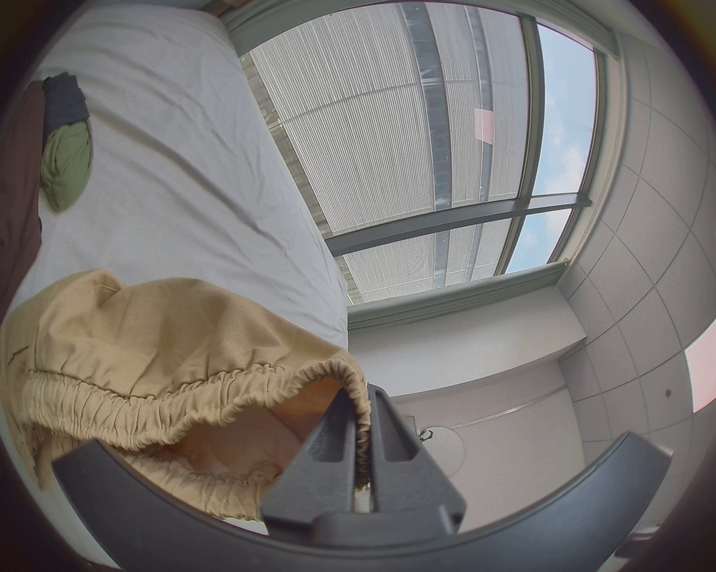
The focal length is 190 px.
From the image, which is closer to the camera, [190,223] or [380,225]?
[190,223]

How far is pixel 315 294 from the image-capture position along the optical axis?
95.8 centimetres

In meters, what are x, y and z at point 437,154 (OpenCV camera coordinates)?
(0.507, -0.834, 1.019)

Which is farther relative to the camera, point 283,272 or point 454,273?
point 454,273

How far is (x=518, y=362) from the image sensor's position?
1.54 meters

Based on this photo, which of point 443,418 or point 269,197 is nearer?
point 269,197

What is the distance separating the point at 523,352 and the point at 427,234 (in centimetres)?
164.1

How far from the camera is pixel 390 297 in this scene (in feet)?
6.40

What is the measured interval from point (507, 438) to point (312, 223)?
117.20 inches

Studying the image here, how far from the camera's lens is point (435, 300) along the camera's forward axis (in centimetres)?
183.0

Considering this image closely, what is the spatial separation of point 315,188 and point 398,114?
66.6 cm

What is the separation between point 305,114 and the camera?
31.56 inches

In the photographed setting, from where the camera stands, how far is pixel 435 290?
5.959 feet

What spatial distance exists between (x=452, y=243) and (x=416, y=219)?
0.40m

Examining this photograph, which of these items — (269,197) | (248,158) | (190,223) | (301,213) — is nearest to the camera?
(190,223)

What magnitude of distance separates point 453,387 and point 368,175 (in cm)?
200.1

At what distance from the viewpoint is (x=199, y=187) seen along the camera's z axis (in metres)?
0.35

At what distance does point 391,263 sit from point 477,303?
1.17m

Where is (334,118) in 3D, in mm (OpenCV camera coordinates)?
(-124, -906, 838)

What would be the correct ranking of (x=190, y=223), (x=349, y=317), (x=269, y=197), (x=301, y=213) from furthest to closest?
(x=349, y=317)
(x=301, y=213)
(x=269, y=197)
(x=190, y=223)

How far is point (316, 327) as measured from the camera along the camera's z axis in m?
0.88

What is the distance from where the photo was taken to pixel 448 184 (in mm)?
1186

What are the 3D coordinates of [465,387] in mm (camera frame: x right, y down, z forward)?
(1169, 1090, 1763)
